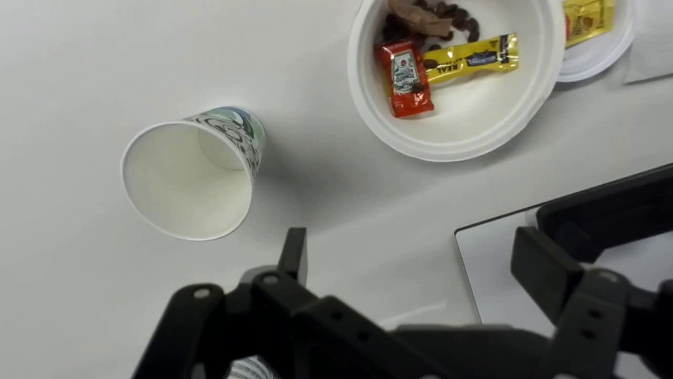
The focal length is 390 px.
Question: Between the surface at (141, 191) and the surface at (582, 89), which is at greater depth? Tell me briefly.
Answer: The surface at (582, 89) sits farther back.

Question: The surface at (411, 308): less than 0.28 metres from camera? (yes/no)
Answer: No.

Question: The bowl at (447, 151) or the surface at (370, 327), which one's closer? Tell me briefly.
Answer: the surface at (370, 327)

